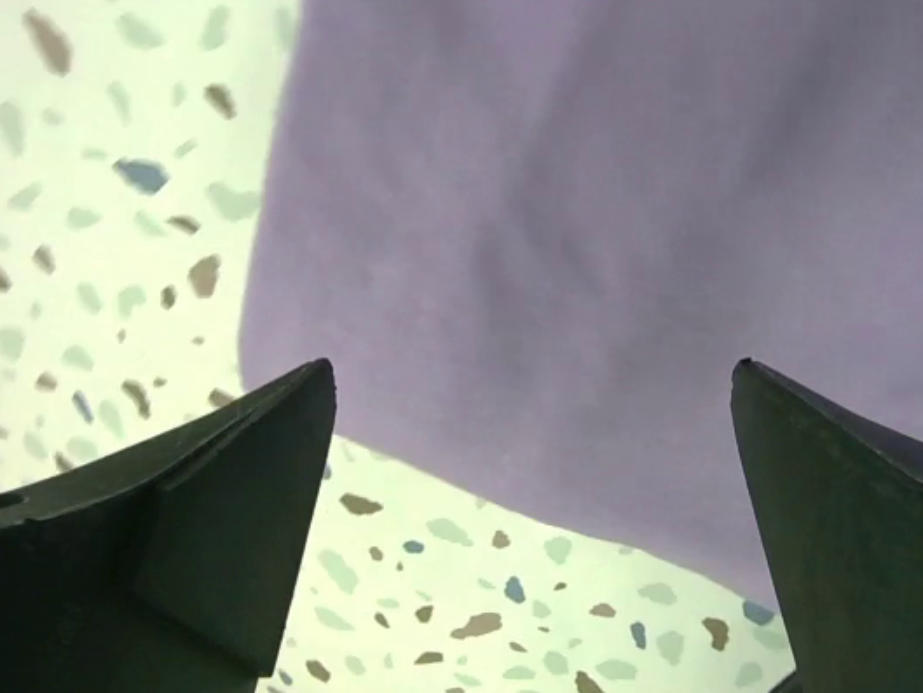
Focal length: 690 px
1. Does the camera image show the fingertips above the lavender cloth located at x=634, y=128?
no
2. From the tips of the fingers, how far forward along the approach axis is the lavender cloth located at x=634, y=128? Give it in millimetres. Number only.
93
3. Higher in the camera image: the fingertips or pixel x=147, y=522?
the fingertips
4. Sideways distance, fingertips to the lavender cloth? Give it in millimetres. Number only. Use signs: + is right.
31
